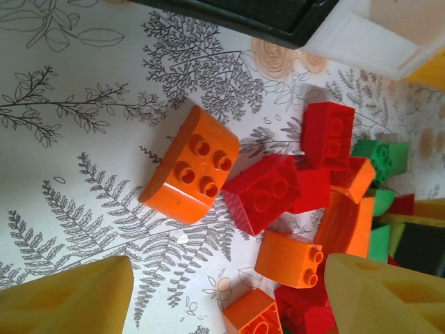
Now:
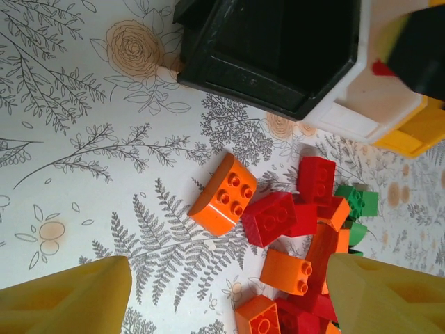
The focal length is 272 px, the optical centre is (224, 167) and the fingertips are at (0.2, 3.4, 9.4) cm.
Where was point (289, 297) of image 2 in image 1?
[294, 289]
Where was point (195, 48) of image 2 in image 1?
out of view
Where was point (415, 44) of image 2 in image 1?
out of view
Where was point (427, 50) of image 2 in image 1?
out of view
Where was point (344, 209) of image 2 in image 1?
[366, 175]
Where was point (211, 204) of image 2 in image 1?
[169, 184]
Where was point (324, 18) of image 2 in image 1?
out of view
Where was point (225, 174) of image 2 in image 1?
[187, 138]
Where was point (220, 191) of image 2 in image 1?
[179, 165]
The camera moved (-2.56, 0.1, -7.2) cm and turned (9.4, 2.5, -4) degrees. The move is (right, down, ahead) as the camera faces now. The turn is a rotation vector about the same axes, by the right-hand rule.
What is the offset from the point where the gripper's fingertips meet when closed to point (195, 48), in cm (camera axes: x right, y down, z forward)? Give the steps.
In image 1: out of view, so can't triangulate
Depth ≈ 16.4 cm
Right of the camera = (x - centre x) · depth / focal length = (195 - 224) · 16.4 / 272 = -1.7 cm
Down from the camera = (y - centre y) · depth / focal length = (48 - 167) · 16.4 / 272 = -7.2 cm
From the fingertips = (right, down, depth) - fingertips = (-1.7, -7.2, 16.4) - (0.2, 3.4, 9.4) = (-1.9, -10.6, 7.0) cm
Is that point where the fingertips would close? no
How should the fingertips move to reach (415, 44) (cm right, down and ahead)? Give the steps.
In image 1: out of view, so can't triangulate
Depth ≈ 19.1 cm
Right of the camera ≈ 13.6 cm
Down from the camera ≈ -8.8 cm
From the fingertips = (right, down, depth) - fingertips = (13.6, -8.8, 19.1) - (0.2, 3.4, 9.4) = (13.4, -12.2, 9.7) cm
Is that point where the fingertips would close? no
